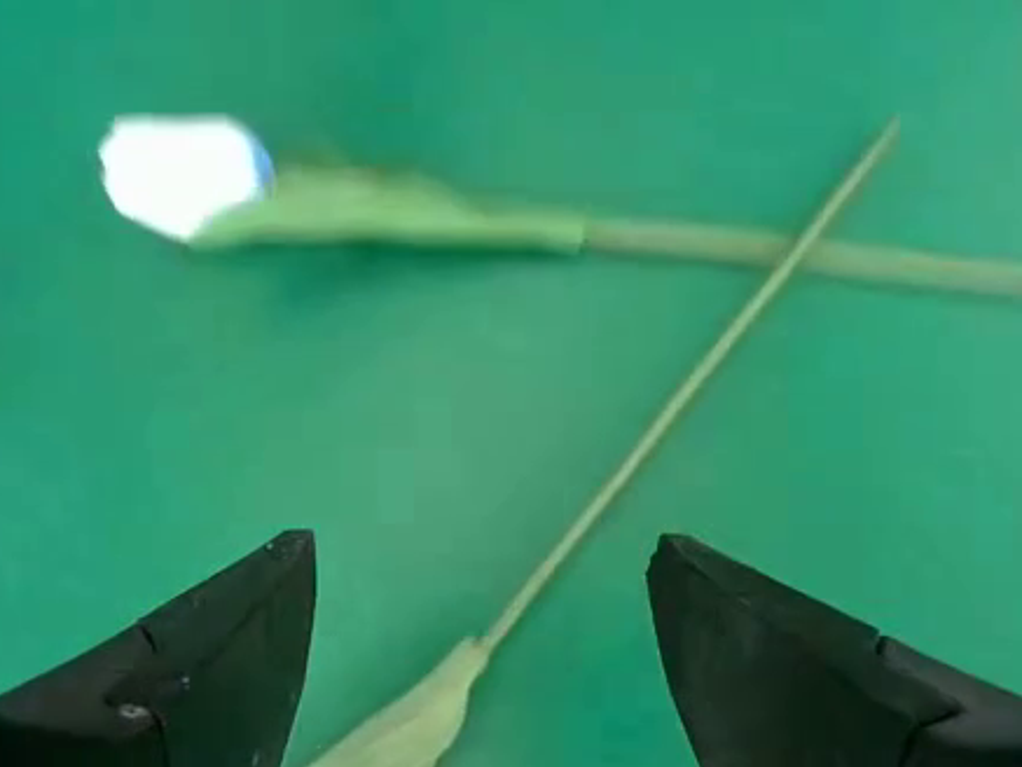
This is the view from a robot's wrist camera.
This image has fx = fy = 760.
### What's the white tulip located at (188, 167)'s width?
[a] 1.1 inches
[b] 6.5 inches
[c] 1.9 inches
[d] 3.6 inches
[c] 1.9 inches

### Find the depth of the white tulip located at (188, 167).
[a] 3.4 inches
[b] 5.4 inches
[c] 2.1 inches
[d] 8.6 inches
[d] 8.6 inches

